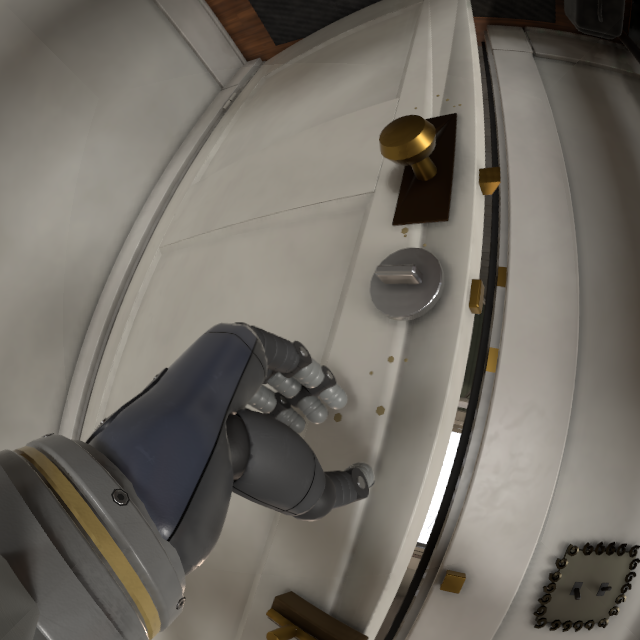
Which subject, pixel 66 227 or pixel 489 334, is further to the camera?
pixel 66 227

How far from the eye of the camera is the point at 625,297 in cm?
31.9

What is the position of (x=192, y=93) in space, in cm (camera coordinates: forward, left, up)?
(85.4, 42.7, 75.8)

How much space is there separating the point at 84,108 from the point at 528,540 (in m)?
1.21

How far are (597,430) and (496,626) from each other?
276mm

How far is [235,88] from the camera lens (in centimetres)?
91.1

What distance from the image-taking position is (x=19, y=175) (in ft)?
1.54

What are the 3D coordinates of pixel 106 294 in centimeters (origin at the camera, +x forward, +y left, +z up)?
(73.5, 56.3, 6.7)

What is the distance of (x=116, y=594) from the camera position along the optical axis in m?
0.04

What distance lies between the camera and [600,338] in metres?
0.32

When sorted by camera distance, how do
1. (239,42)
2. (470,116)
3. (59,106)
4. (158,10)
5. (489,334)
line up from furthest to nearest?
(239,42) → (158,10) → (59,106) → (489,334) → (470,116)

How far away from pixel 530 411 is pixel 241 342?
0.35 metres

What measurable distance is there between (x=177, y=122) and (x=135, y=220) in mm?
353

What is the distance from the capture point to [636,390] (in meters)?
0.28

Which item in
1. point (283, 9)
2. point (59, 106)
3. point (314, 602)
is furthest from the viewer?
point (283, 9)

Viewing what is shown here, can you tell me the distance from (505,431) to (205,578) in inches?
15.01

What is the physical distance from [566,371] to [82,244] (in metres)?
1.01

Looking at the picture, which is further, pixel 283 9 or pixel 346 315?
pixel 283 9

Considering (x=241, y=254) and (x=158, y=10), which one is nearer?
(x=241, y=254)

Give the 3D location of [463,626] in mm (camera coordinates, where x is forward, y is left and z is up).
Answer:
(247, -176, -375)

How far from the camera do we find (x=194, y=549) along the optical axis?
0.203ft

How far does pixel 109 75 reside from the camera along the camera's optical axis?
0.58m

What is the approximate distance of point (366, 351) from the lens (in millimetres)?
253
